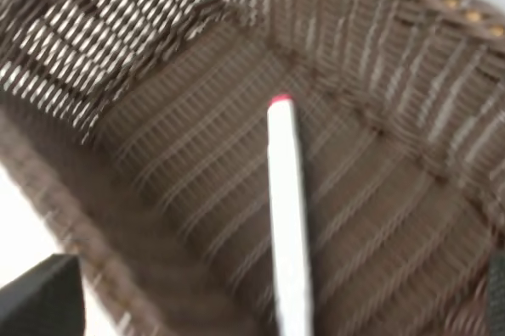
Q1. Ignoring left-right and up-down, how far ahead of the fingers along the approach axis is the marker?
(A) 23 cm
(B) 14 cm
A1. (B) 14 cm

